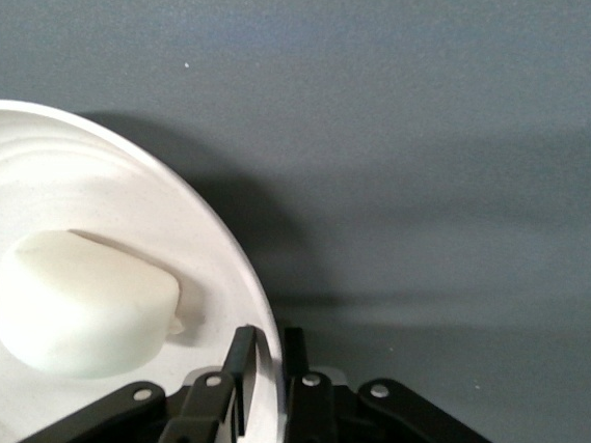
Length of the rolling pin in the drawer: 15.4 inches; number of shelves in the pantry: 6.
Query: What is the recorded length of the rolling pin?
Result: The recorded length of the rolling pin is 15.4 inches.
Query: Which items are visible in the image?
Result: A white dish, a pale rounded object, black gripper fingers and a grey surface.
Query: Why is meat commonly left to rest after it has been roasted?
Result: Resting allows the juices to redistribute, so that less liquid is lost when the meat is carved.
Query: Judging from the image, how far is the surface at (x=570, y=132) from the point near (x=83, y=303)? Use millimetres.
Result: 168 mm
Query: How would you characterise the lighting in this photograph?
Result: The lighting is uneven, with bright areas on the left and soft shadows across the surface on the right.
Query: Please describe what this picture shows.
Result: A black two-fingered gripper is positioned at the rim of a white, round dish that holds a smooth, pale, rounded object, all on a dark grey surface.
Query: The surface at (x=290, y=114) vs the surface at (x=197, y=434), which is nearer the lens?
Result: the surface at (x=197, y=434)
